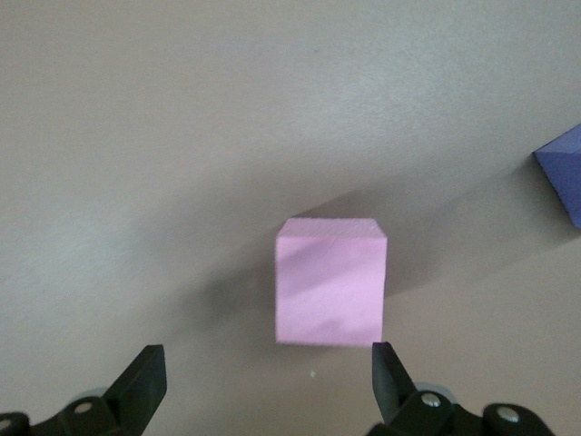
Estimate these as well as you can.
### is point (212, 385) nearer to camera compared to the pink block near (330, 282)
No.

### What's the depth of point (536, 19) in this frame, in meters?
0.203 m.

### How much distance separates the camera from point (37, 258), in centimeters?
26.6 cm.

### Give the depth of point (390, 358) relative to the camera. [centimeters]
13.2 cm.

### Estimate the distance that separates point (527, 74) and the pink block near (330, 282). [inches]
6.8 in.

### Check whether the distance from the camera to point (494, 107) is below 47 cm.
Yes.

